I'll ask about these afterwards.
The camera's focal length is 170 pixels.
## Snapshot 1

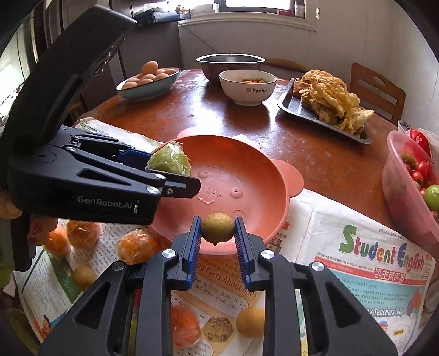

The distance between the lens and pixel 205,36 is 82.7 centimetres.
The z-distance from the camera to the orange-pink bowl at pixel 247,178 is 18.0 centimetres.
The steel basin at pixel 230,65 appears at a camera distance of 31.9 centimetres.
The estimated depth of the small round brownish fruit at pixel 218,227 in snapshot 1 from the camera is 10.8 centimetres.
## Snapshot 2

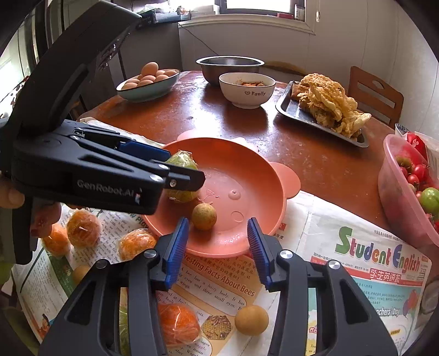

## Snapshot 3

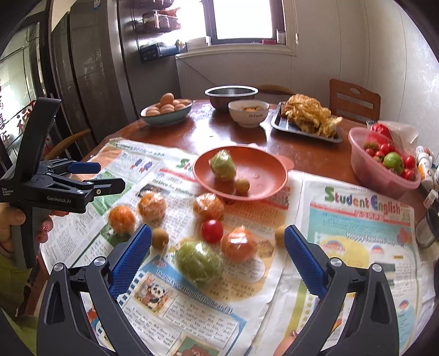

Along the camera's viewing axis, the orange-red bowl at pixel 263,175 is 28.2 centimetres out.
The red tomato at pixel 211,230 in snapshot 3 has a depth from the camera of 19.1 centimetres.
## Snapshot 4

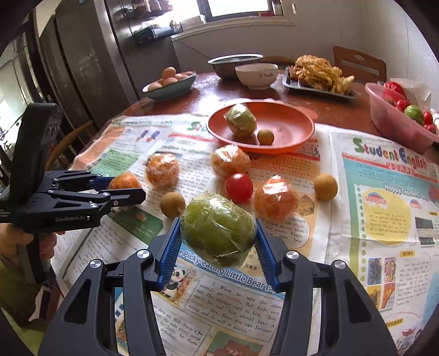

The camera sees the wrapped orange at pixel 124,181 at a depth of 16.8 centimetres.
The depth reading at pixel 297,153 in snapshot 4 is 19.8 centimetres.
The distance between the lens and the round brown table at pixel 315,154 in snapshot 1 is 21.4 centimetres.
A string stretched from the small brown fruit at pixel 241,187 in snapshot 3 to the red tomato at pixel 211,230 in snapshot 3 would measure 8.4 centimetres.
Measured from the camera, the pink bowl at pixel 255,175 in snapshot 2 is 18.1 centimetres away.
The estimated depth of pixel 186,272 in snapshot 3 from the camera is 14.4 centimetres.
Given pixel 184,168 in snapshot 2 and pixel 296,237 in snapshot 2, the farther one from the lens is pixel 296,237 in snapshot 2.
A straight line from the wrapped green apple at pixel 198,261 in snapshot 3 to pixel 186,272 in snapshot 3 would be 1.7 centimetres long.
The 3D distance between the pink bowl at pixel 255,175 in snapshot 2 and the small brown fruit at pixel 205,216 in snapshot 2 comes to 7.5 centimetres.
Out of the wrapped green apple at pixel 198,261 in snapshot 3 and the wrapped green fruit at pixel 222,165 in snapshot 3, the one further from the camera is the wrapped green fruit.
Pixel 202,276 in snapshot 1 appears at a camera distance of 12.4 centimetres.
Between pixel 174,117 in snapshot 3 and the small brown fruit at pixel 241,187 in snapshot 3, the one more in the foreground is the small brown fruit at pixel 241,187 in snapshot 3.
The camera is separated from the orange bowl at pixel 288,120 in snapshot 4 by 23.5 centimetres.
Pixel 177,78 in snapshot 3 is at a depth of 112.0 centimetres.
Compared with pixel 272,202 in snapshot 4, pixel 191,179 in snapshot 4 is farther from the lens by 8.0 centimetres.
